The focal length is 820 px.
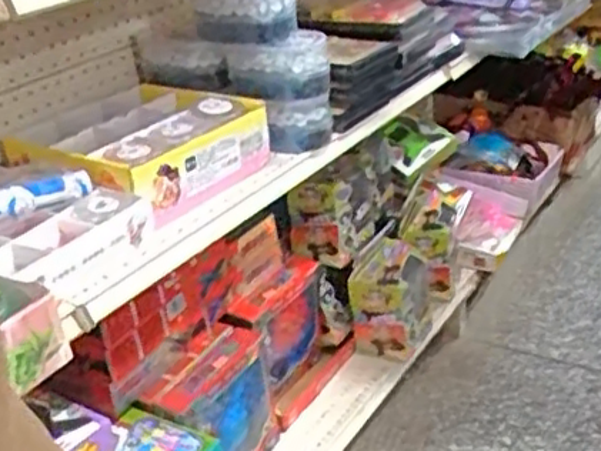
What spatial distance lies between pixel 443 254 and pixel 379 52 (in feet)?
1.419

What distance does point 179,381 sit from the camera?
1111 millimetres

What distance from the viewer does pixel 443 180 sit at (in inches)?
69.46

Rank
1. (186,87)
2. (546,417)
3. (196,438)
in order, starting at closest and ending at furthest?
(196,438) < (186,87) < (546,417)

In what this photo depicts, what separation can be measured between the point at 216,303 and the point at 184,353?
10.6cm

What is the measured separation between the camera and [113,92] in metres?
1.227

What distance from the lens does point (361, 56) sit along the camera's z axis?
1256 millimetres

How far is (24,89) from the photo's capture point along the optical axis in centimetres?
110.4

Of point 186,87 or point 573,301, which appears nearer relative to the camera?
point 186,87

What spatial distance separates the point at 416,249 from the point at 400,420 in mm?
325

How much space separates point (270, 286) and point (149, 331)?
0.818 ft

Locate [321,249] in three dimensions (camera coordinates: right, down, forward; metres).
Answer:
(0.036, 0.040, 1.391)

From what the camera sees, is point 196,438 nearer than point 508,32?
Yes

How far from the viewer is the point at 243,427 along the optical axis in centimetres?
120.1

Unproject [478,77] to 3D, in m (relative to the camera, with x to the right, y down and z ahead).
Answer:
(0.449, -0.372, 2.049)

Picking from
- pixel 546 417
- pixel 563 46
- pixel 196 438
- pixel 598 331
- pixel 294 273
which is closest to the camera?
pixel 196 438

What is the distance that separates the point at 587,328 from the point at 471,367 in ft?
0.935

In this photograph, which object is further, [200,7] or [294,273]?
[294,273]

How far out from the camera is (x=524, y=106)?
2036mm

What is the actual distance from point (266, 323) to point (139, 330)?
0.232 m

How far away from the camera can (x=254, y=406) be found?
122.9 centimetres

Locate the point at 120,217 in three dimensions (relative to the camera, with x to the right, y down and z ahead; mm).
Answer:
(-198, -9, 910)

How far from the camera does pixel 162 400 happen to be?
3.560 feet
